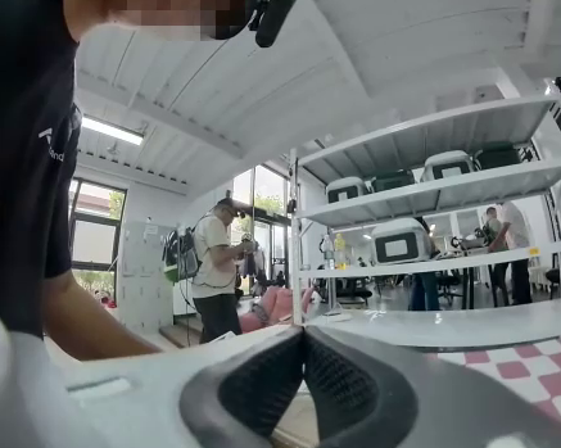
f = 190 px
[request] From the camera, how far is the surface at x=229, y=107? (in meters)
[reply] Approximately 2.286 m.
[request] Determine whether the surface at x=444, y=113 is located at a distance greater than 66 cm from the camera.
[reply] Yes.
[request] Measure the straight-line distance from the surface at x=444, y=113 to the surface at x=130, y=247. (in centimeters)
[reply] Approximately 434.9 cm.
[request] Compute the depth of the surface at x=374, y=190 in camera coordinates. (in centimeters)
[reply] Approximately 130.1 cm.
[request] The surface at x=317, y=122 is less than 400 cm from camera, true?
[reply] Yes.
